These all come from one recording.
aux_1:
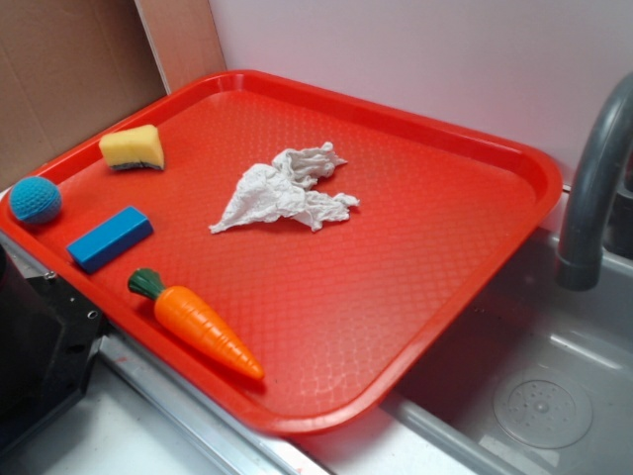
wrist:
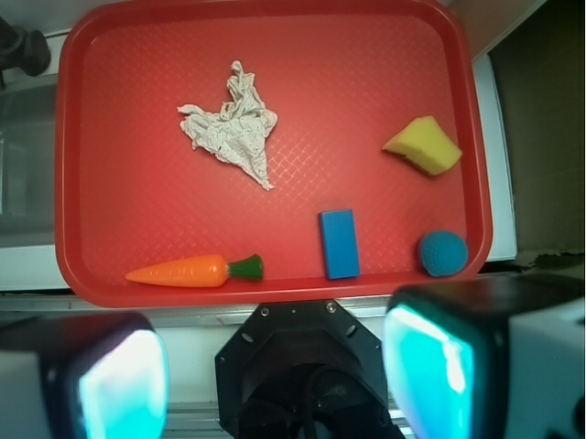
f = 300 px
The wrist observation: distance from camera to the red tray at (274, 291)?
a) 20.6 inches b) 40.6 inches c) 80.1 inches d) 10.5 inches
d) 10.5 inches
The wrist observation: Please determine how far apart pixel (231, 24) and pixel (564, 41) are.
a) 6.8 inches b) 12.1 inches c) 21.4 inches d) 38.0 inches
b) 12.1 inches
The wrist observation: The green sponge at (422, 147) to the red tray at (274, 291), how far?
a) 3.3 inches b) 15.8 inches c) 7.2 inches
c) 7.2 inches
